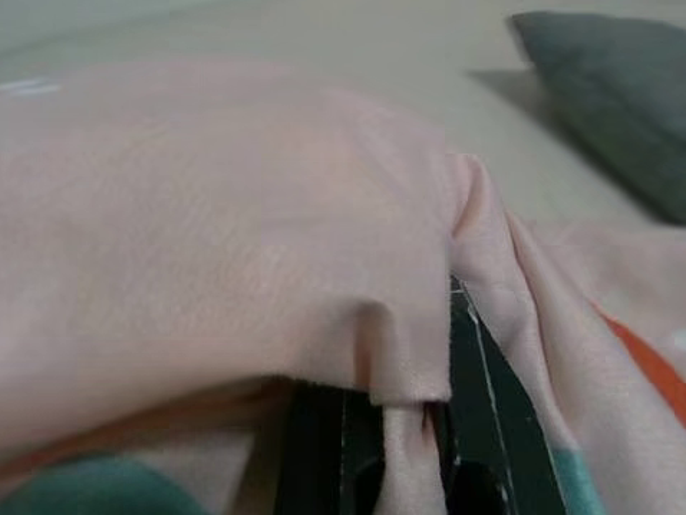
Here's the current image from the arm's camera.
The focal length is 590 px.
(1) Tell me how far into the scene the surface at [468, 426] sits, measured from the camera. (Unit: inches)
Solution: It's roughly 2.8 in from the lens.
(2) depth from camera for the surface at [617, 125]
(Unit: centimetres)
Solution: It's roughly 54.2 cm from the lens.
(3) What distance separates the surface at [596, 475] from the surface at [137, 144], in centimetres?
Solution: 8.0 cm or so.
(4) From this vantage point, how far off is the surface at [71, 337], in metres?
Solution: Depth: 0.073 m.
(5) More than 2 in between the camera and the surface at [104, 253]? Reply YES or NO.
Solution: YES
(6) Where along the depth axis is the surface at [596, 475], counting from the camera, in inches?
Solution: It's about 3.1 in away.
